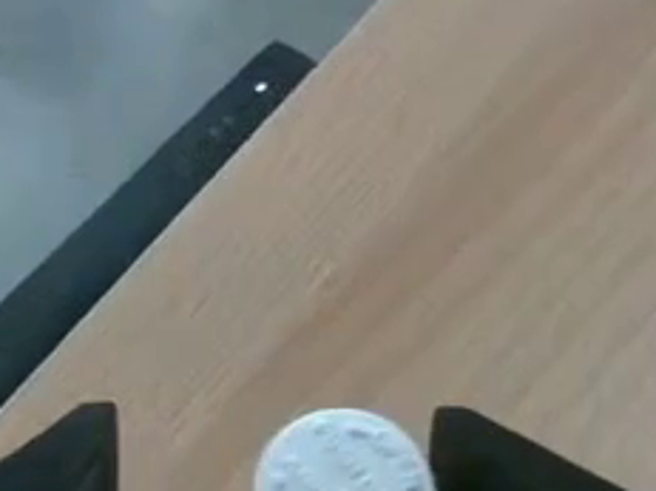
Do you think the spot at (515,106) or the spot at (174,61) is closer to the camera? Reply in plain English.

Of the spot at (515,106) and the spot at (174,61), the one in front from the camera's view is the spot at (515,106).

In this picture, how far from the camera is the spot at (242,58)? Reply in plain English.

The camera's distance to the spot at (242,58) comes out to 1.377 m.

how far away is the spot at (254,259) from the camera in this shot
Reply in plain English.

The spot at (254,259) is at a depth of 0.175 m.

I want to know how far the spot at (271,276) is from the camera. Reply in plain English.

The spot at (271,276) appears at a camera distance of 0.174 m.

